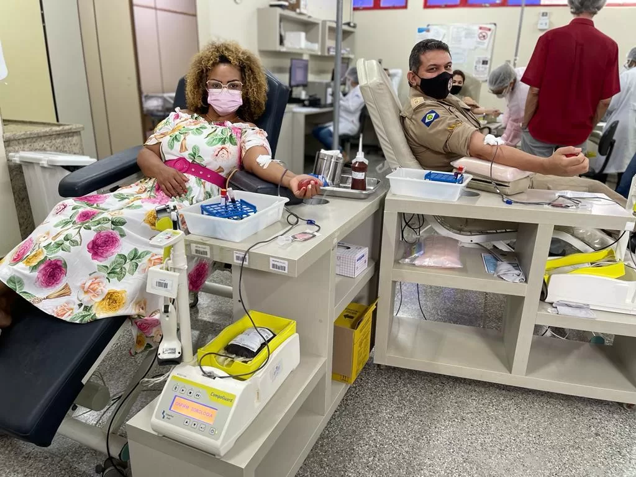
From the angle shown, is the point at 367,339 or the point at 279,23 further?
the point at 279,23

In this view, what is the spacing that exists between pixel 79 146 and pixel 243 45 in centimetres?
235

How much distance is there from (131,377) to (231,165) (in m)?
0.85

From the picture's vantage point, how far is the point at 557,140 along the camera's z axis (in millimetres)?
2705

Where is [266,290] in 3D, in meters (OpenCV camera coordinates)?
(-0.14, 0.14, 1.32)

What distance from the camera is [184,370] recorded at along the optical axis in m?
1.02

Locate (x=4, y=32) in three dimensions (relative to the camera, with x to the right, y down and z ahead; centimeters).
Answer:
(-187, -122, 284)

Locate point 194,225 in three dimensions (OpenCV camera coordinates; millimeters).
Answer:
(-302, -33, 1171)

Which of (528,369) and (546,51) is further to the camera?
(546,51)

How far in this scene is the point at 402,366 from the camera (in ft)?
5.72

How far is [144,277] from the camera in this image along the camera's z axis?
131 centimetres

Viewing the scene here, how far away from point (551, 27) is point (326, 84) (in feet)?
8.67

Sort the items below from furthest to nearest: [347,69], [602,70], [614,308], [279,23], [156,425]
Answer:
1. [347,69]
2. [279,23]
3. [602,70]
4. [614,308]
5. [156,425]

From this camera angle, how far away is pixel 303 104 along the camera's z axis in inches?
197

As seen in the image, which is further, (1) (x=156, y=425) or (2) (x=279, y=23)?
(2) (x=279, y=23)

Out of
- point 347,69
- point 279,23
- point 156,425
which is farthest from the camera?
point 347,69

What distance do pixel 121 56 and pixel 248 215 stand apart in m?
3.18

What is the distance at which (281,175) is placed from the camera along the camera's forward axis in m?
1.47

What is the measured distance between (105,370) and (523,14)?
5.53 meters

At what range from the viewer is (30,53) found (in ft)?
10.1

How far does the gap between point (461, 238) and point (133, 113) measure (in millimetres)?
3087

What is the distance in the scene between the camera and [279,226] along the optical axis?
1.27m

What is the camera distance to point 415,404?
1656mm
